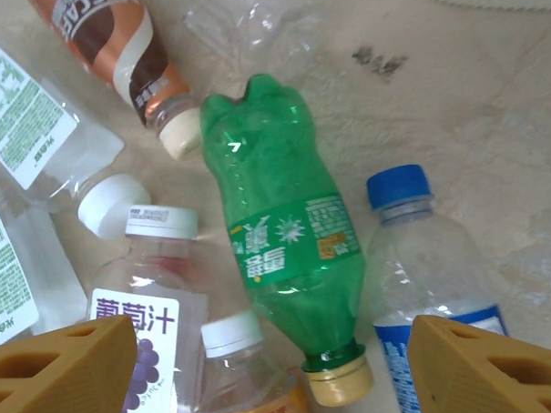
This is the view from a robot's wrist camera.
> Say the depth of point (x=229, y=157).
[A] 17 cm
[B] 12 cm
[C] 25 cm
A
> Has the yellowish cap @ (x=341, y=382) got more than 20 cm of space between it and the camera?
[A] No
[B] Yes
A
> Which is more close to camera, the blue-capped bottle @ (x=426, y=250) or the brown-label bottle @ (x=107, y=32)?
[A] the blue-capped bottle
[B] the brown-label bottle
A
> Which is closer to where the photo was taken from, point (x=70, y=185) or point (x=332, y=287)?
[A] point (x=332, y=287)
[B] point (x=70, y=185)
A
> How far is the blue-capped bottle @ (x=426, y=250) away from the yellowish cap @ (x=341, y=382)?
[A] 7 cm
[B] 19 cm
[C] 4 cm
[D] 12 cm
A
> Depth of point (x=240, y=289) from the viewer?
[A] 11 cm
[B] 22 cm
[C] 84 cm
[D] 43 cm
B
